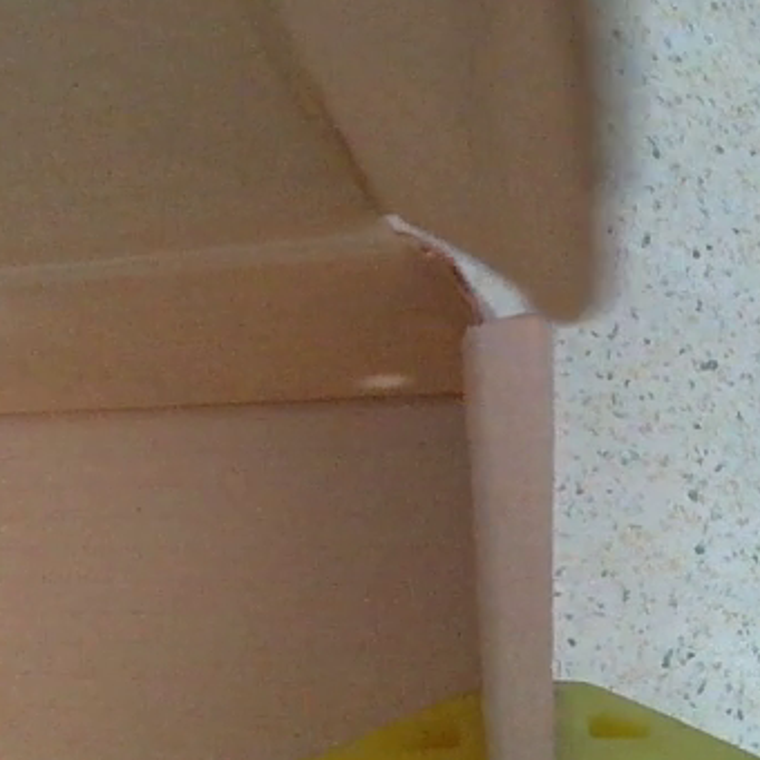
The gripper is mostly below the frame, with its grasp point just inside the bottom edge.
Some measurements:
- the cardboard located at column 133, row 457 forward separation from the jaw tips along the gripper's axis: 0.07 m.
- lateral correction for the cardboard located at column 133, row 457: Left.
